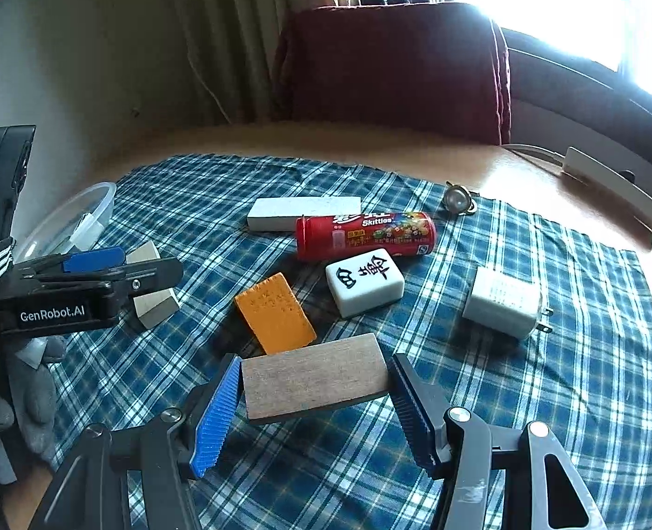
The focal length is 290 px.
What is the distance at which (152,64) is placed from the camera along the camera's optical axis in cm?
56.4

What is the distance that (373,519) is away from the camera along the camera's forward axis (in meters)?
0.084

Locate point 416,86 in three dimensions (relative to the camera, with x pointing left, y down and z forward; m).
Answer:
(-0.148, -0.293, 0.384)

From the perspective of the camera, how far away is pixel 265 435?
118mm

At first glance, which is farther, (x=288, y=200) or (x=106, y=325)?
(x=288, y=200)

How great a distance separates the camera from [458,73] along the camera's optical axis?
1.087 feet

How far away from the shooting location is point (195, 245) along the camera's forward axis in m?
0.229

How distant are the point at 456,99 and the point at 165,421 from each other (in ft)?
1.608

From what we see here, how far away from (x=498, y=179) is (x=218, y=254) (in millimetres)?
302

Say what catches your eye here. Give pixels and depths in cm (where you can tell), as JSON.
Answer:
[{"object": "white charger", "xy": [502, 303], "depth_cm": 13.3}, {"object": "brown wooden block", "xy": [313, 384], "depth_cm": 10.3}, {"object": "small metal trinket", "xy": [458, 201], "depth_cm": 22.0}, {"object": "white block", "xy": [304, 207], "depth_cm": 22.5}, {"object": "power strip", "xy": [614, 188]}, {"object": "mahjong tile", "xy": [365, 286], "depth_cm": 15.5}]

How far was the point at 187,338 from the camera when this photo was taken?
6.39 inches

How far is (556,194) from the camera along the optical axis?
25.4 centimetres

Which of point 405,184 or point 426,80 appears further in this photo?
point 426,80

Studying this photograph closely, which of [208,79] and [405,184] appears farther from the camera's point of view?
[208,79]

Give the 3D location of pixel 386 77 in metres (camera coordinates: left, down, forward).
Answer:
(-0.105, -0.320, 0.405)

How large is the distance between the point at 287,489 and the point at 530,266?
0.216m

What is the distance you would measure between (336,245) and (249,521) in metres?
0.160

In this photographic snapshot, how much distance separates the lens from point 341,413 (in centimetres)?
12.4
